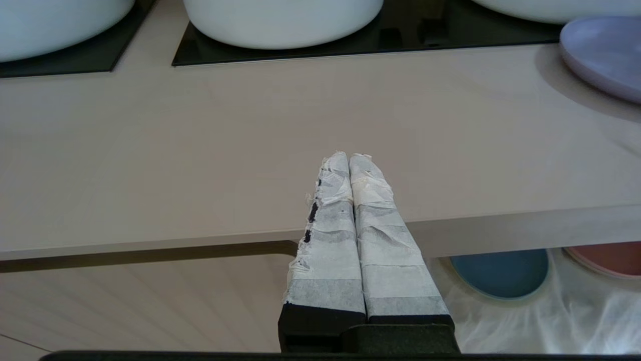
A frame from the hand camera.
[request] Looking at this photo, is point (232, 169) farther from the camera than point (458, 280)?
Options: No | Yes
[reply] No
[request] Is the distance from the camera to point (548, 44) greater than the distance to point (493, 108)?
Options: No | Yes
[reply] Yes
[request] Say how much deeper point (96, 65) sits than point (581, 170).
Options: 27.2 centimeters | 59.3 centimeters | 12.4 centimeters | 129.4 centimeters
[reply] 12.4 centimeters
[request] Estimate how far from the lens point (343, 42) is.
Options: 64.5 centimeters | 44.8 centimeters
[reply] 44.8 centimeters
